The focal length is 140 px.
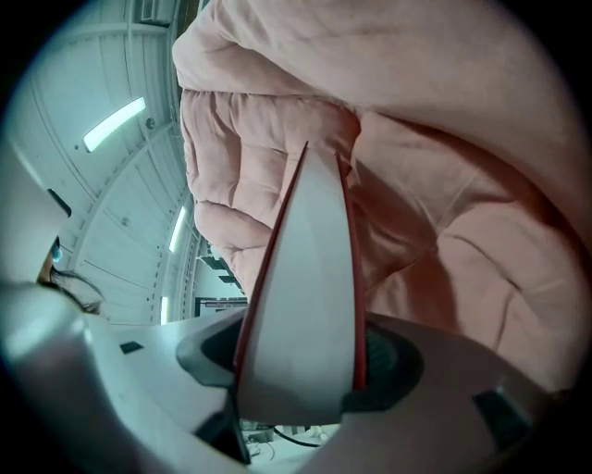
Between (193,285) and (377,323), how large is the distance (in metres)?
5.00

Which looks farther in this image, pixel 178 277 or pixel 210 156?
pixel 178 277

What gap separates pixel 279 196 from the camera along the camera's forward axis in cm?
35.3

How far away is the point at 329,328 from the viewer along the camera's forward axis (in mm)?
71

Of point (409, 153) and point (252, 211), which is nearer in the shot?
point (409, 153)

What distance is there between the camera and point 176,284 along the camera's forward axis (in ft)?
9.17

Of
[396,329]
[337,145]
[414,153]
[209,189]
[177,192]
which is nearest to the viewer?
[396,329]

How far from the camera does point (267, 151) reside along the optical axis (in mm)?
273

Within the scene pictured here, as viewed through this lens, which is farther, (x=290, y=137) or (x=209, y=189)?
(x=209, y=189)

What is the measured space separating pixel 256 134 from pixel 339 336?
1.142 feet

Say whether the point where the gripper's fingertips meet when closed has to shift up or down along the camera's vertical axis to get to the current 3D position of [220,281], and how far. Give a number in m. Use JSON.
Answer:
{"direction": "down", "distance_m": 1.290}

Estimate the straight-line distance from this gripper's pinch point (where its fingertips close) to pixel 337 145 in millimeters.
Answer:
234

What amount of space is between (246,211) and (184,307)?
4474 mm

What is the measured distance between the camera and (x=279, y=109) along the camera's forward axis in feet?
0.63

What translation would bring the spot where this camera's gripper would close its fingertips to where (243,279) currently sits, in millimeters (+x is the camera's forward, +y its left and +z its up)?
(264, 144, -60)

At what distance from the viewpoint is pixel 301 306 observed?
77 mm

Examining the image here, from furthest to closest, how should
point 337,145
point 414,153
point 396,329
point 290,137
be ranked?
point 290,137
point 337,145
point 414,153
point 396,329

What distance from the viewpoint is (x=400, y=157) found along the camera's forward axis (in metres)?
0.11

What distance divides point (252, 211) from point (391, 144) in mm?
366

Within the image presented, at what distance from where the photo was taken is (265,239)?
40.8cm

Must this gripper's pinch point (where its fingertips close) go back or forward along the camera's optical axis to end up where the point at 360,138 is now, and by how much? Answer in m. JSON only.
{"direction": "forward", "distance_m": 0.051}

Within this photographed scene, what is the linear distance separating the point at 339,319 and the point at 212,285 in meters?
4.82

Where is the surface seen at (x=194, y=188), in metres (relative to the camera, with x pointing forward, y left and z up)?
(0.390, 0.343, 0.170)

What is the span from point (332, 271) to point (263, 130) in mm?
296

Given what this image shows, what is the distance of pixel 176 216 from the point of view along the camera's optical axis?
9.294 ft

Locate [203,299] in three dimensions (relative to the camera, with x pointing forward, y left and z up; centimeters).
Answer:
(366.9, 290.2, -187.6)

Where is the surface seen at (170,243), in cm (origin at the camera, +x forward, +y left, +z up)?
(234.3, 266.7, -8.0)
